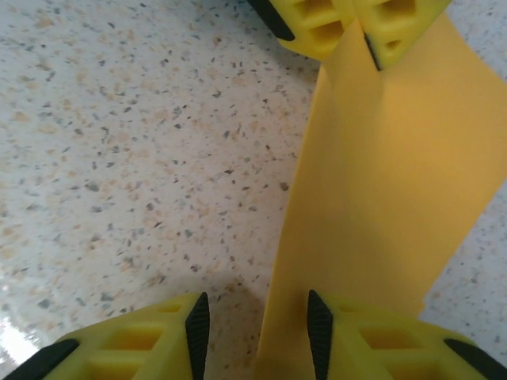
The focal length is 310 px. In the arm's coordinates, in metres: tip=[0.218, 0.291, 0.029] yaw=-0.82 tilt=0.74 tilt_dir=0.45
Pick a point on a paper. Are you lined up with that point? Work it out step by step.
Paper: pixel (402, 166)
Spot straight below the gripper: (244, 301)
Error right in the image ≈ 0.064 m
Error up in the image ≈ 0.052 m
Image right, in the arm's axes = (cos(yaw), sin(yaw)) = (cos(-0.82), sin(-0.82)) = (0.682, -0.731)
Image up, in the arm's axes = (-sin(yaw), cos(yaw)) = (0.731, 0.682)
Move = error right * image right + error up * image up = 0.064 * (0.682, -0.731) + 0.052 * (0.731, 0.682) = (0.082, -0.011) m
Goal = tip + move = (0.218, 0.291) + (0.082, -0.011) = (0.300, 0.280) m
Distance to move = sqrt(0.082^2 + (-0.011)^2) = 0.083 m
Lined up (within 0.02 m)? 0.083 >= 0.02, so no
